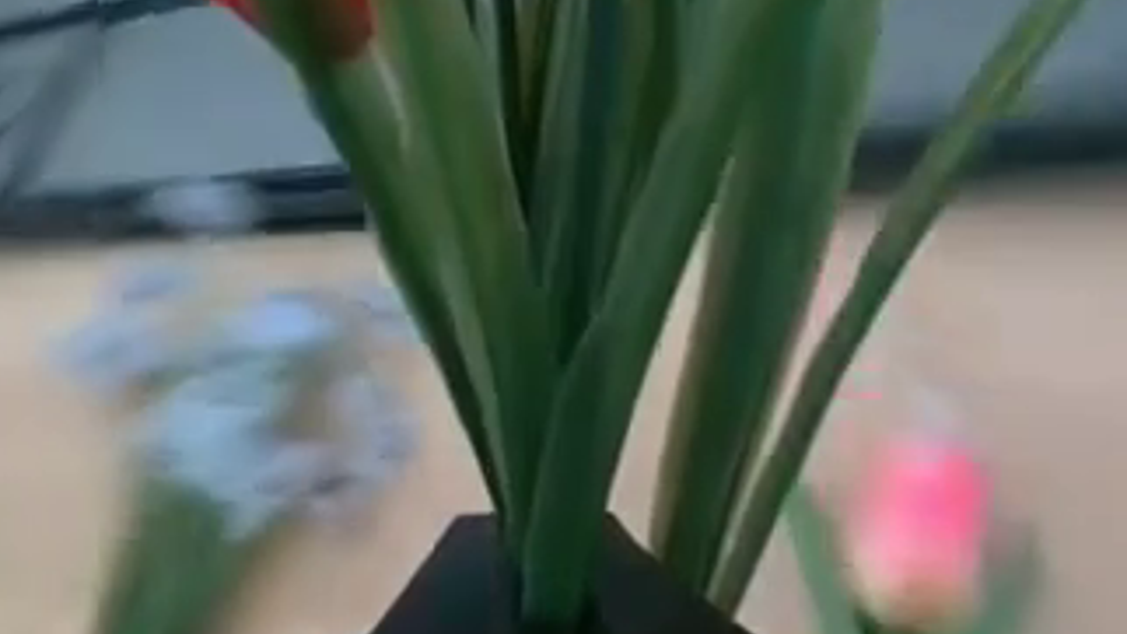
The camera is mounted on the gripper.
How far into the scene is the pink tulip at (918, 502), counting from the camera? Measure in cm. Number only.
27.3
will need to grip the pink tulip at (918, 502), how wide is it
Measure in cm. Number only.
3.3
